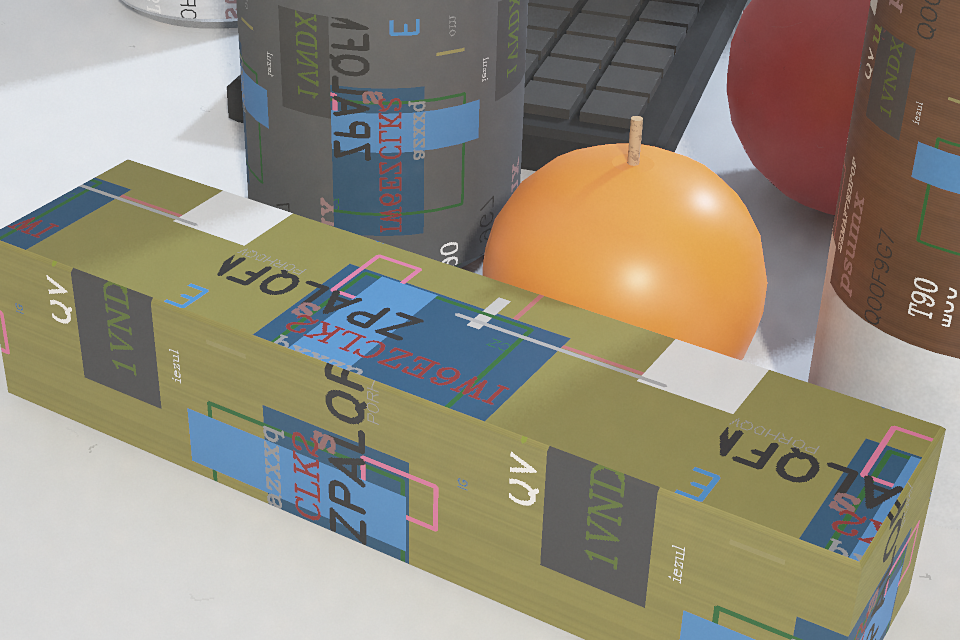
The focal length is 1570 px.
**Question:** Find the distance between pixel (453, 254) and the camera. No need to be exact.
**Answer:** Roughly 0.39 m from the viewpoint.

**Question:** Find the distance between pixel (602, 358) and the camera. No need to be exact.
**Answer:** Roughly 0.29 m from the viewpoint.

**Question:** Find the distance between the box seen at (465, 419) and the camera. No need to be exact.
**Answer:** Roughly 0.28 m from the viewpoint.

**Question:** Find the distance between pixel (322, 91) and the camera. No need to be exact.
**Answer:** Roughly 0.36 m from the viewpoint.

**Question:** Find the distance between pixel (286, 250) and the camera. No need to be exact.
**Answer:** Roughly 0.32 m from the viewpoint.

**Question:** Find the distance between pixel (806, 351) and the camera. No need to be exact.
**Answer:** Roughly 0.37 m from the viewpoint.

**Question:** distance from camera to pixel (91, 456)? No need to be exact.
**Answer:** Somewhere near 0.33 m.

